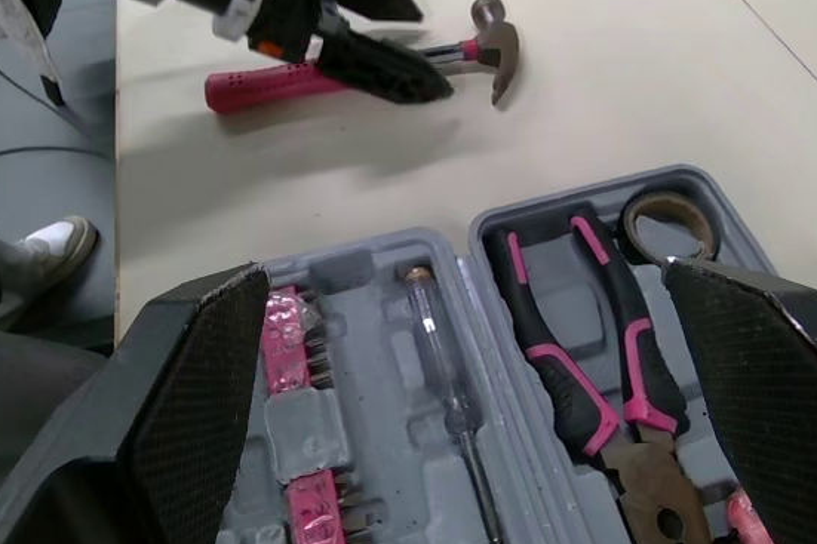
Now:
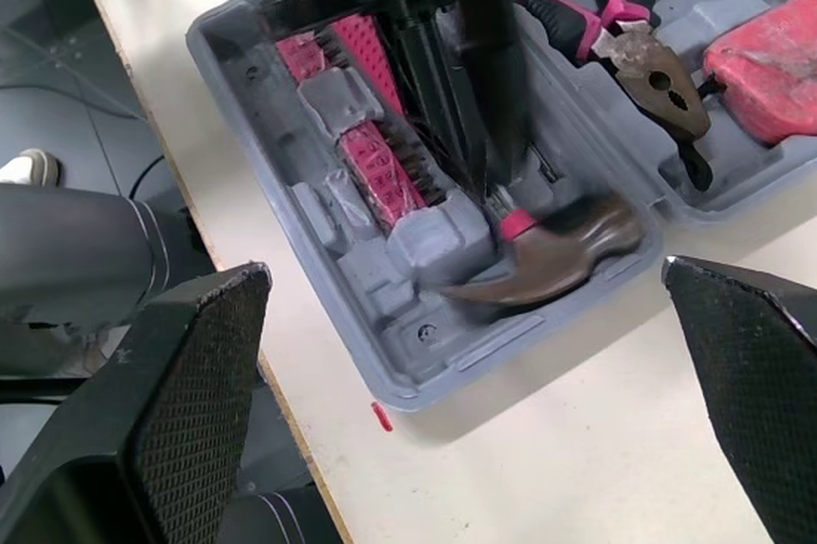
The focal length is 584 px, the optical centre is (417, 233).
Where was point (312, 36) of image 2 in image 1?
[301, 339]
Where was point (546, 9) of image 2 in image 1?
[562, 383]
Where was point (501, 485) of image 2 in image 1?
out of view
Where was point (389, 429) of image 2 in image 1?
out of view
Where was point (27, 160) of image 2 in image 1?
[69, 226]
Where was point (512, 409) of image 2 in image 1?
out of view
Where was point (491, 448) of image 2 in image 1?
out of view
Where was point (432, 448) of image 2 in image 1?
out of view
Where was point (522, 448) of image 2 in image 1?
out of view
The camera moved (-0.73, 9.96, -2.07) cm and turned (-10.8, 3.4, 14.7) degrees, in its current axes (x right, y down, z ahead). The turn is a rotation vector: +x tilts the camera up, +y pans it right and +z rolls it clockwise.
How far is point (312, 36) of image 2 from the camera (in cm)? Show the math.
Same point in image 1: (301, 339)
Lens distortion: small
With the camera's turn undone = (301, 339) rotated by (10.8, -3.4, -14.7) degrees = (284, 260)
Disparity in y = 260 - 36 = 224 px
Pixels from centre = 260 - 233 = 27 px
Depth = (focal length × move down - pixels from centre × move ahead) / disparity = (584 × 9.96 - 27 × (-2.07)) / 224 = (5816.64 - (-55.89)) / 224 = 5872.53 / 224 = 26.2 cm
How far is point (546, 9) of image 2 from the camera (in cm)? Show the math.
Same point in image 1: (562, 383)
Lens distortion: small
With the camera's turn undone = (562, 383) rotated by (10.8, -3.4, -14.7) degrees = (541, 234)
Disparity in y = 234 - 9 = 225 px
Pixels from centre = 234 - 233 = 1 px
Depth = (focal length × move down - pixels from centre × move ahead) / disparity = (584 × 9.96 - 1 × (-2.07)) / 225 = (5816.64 - (-2.07)) / 225 = 5818.71 / 225 = 25.9 cm
